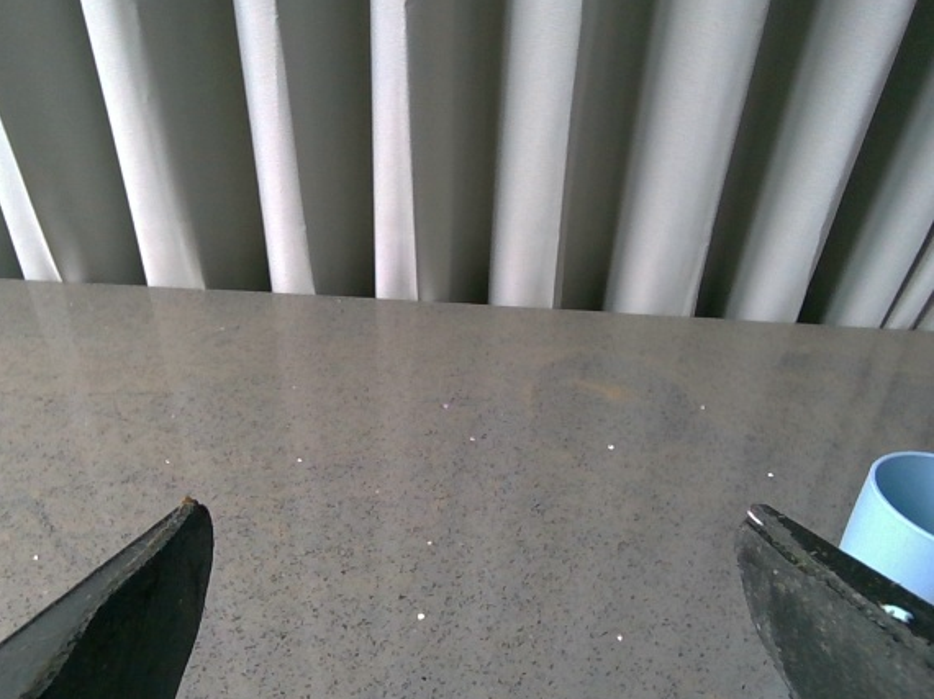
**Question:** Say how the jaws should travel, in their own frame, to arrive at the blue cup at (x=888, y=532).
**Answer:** Right 22.2 centimetres / down 14.7 centimetres / forward 15.6 centimetres.

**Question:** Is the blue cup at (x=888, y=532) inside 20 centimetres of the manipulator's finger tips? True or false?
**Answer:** False.

